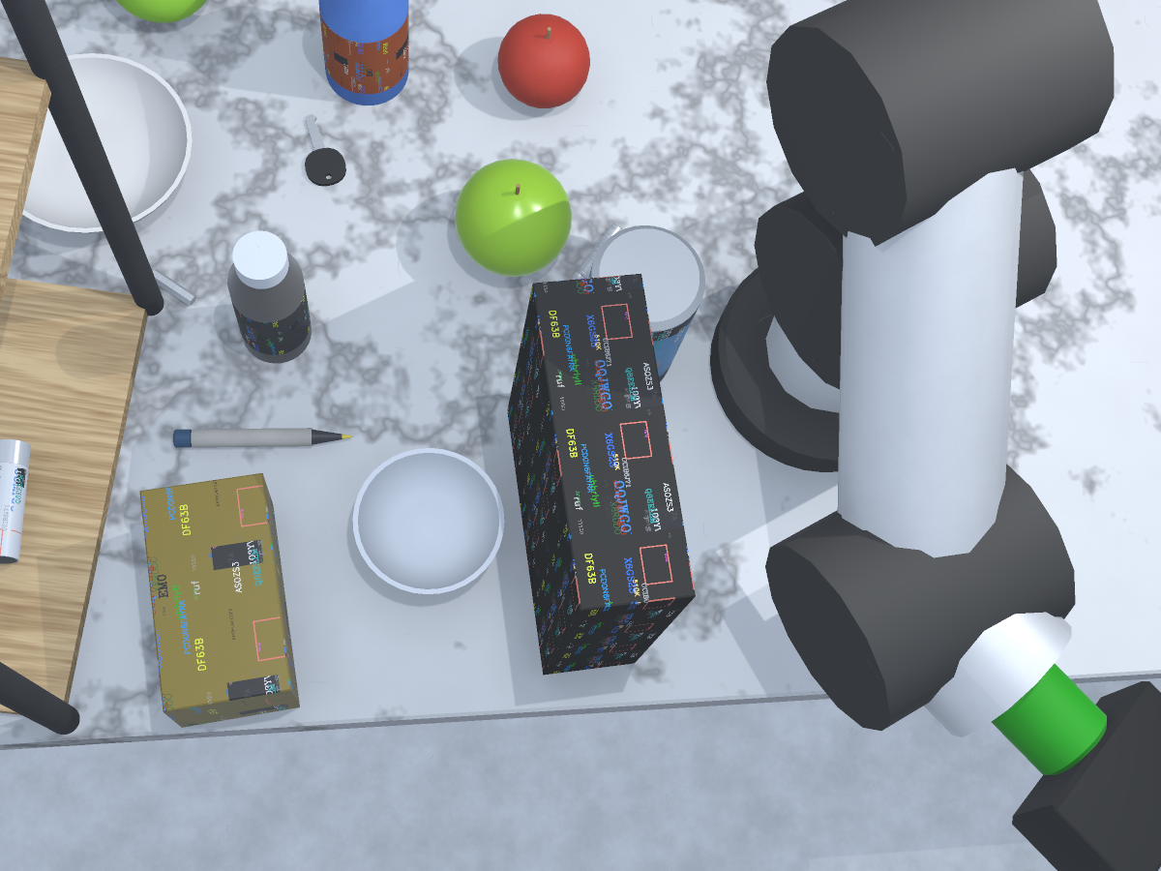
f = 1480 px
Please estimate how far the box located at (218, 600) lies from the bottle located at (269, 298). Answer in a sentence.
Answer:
They're about 17 centimeters apart.
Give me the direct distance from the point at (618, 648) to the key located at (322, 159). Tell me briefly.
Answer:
Best guess: 38 centimeters.
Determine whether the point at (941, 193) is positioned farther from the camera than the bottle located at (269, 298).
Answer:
no
